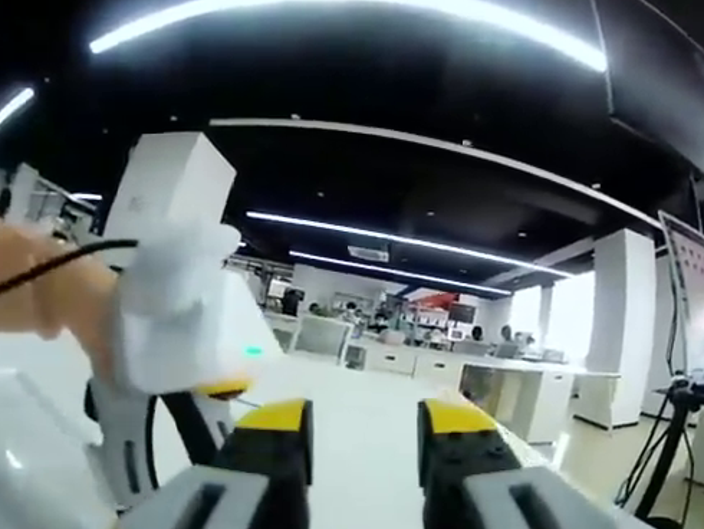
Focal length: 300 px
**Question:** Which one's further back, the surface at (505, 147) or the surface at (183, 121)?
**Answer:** surface at (183, 121)

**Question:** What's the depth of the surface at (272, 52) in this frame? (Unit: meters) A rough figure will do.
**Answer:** 2.1

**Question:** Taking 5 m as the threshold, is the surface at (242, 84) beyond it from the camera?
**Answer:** nope

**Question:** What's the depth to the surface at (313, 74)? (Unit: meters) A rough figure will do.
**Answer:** 2.3

